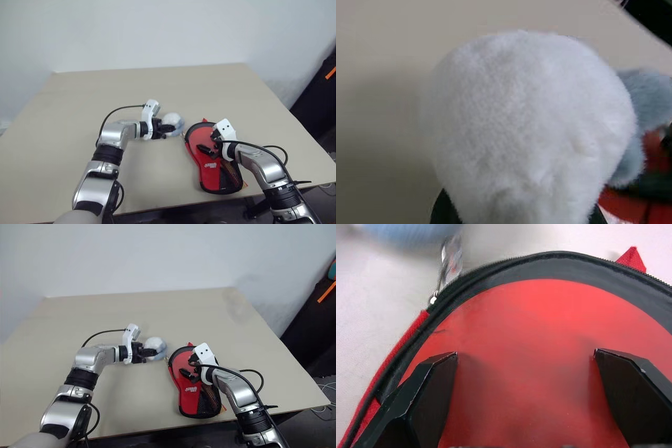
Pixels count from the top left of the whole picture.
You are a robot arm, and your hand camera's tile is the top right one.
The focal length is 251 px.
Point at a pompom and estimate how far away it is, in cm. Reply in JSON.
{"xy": [528, 139], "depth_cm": 5.7}
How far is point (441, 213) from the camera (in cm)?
6.5
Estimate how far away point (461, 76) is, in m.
0.066
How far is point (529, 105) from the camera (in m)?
0.060
